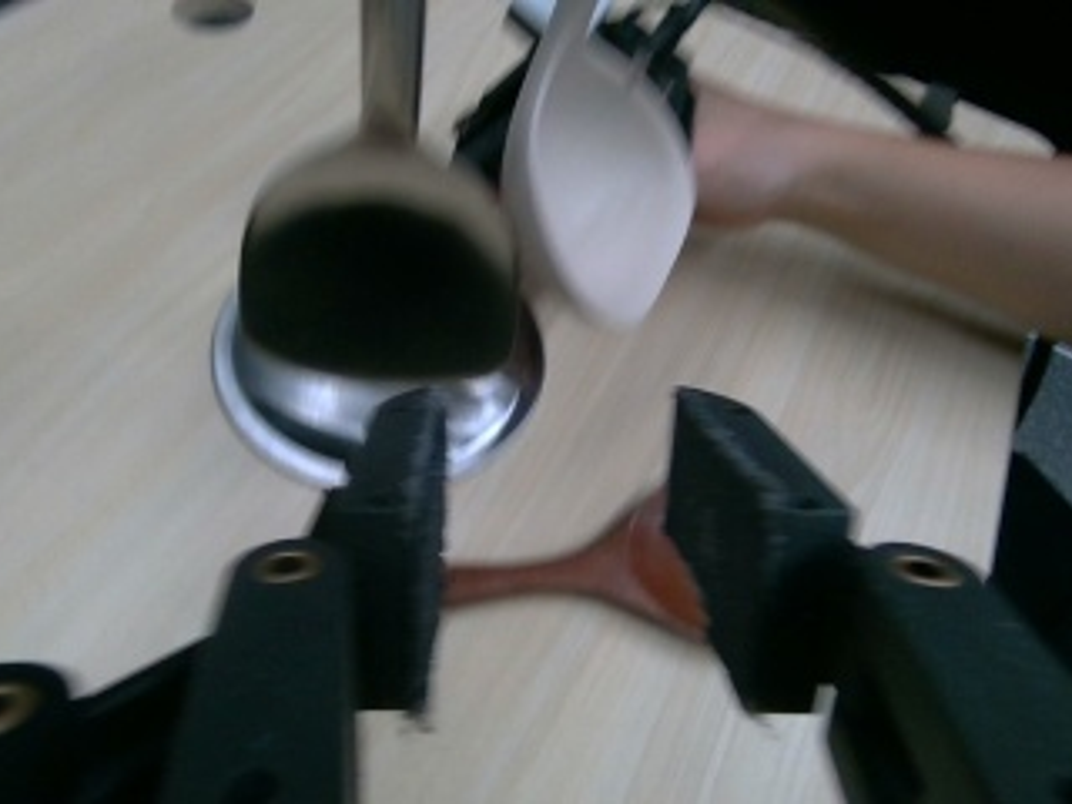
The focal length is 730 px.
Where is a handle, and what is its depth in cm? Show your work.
Position in the image: (383, 105)
Endpoints: (363, 70), (420, 70)
Size in the image = 420 − 363 = 57 px
Physical size ≈ 1.6 cm
Depth = focal length × physical size / size in the image = 730 × 1.6 / 57 = 20.5 cm
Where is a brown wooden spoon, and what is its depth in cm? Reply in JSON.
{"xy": [628, 571], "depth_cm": 27.4}
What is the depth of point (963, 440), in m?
0.349
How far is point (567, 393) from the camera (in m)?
0.333
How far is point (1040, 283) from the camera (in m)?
0.325
